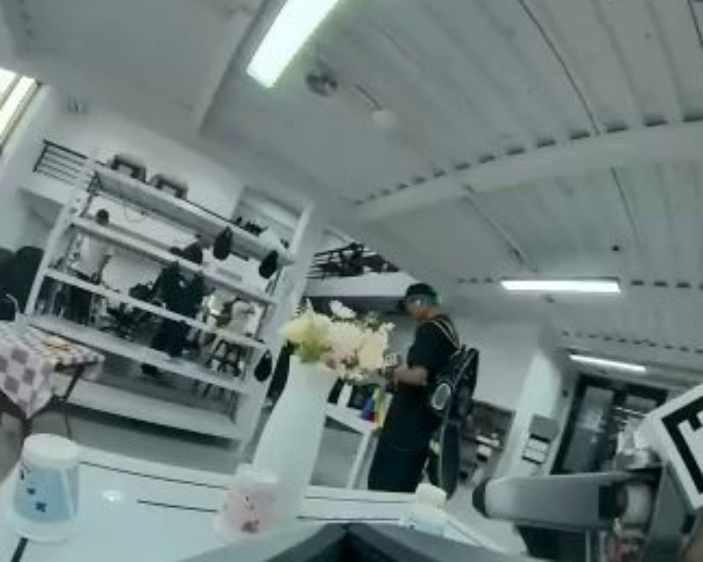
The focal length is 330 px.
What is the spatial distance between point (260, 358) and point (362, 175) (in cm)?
207.8

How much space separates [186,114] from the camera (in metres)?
3.019

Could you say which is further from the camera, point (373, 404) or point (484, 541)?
point (373, 404)

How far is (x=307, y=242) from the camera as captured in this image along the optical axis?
3627 mm

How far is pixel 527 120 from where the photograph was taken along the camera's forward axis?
2040 mm

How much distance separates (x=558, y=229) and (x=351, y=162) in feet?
6.756

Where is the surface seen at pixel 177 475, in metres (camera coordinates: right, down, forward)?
(-0.269, 0.286, 0.402)

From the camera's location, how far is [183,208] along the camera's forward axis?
2.590 metres

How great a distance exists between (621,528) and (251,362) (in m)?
3.221

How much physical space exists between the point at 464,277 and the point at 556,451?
328.4 centimetres

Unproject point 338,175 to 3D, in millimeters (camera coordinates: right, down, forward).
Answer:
(-133, -1119, 3526)

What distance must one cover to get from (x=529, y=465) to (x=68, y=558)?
5.388 metres

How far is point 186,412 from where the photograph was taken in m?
2.661

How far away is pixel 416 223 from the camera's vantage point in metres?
3.906

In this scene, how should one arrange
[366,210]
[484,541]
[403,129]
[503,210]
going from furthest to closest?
[366,210]
[503,210]
[403,129]
[484,541]

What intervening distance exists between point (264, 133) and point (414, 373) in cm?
270.5

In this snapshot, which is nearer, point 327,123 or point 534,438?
point 327,123

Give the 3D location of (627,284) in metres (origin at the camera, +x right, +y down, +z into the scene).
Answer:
(3.035, -0.118, 3.090)

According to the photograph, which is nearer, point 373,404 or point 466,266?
point 373,404

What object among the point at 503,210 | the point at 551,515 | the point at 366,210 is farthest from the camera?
the point at 366,210

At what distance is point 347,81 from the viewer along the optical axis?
2288 millimetres

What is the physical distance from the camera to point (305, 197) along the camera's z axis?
12.058 feet

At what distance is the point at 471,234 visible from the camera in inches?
143.82
